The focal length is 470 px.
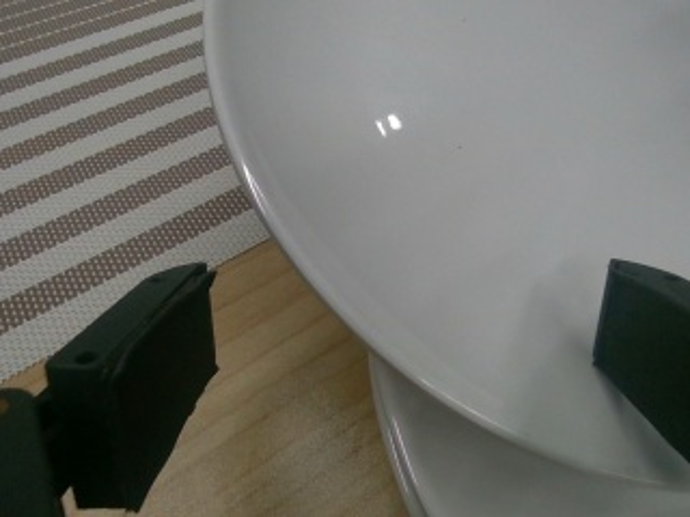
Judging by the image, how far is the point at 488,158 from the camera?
0.345ft

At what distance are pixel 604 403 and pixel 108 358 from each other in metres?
0.08

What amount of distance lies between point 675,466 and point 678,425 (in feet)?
0.03

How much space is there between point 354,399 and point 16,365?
0.09 metres

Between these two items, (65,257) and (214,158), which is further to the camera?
(214,158)

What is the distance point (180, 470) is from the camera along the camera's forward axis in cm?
11.3

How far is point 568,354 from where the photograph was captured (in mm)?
86

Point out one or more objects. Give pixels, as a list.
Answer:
- plate [501,141]

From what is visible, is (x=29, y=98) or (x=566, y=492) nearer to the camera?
(x=566, y=492)

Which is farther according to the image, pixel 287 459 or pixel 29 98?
pixel 29 98

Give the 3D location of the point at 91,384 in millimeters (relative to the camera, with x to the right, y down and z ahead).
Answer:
(-33, 16, 61)

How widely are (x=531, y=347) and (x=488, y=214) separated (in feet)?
0.10

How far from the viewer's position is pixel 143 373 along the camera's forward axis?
70mm

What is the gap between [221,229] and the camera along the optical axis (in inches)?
6.02

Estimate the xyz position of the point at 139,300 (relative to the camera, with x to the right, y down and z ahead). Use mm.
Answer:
(-34, 7, 79)

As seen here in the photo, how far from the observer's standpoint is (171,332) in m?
0.08

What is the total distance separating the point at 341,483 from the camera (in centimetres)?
11.1

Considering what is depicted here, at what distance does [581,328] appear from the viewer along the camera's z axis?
0.09 metres
